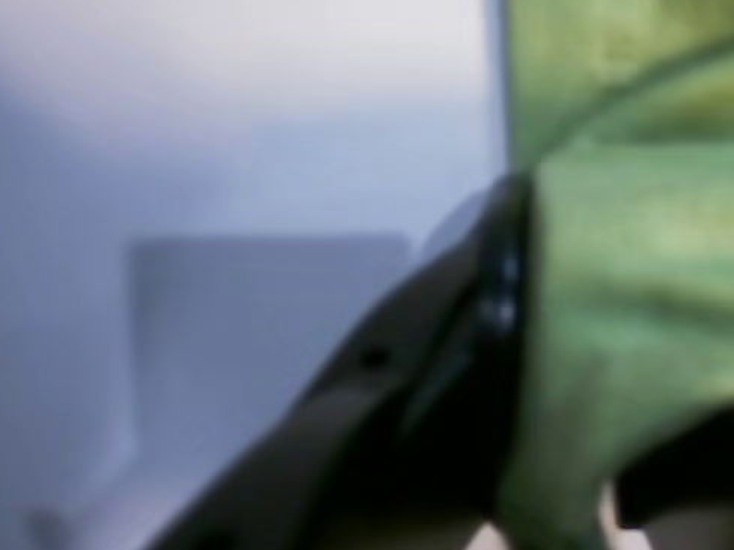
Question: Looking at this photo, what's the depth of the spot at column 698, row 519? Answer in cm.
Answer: 8.0 cm

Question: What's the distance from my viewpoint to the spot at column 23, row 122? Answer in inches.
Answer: 5.6 in

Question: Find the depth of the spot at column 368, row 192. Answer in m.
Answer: 0.127 m

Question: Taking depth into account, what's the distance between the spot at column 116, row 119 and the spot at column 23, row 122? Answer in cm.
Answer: 1.6 cm

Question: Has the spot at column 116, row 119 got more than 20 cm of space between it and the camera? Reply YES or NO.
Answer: NO

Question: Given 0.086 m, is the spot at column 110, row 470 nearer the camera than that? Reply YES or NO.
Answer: NO

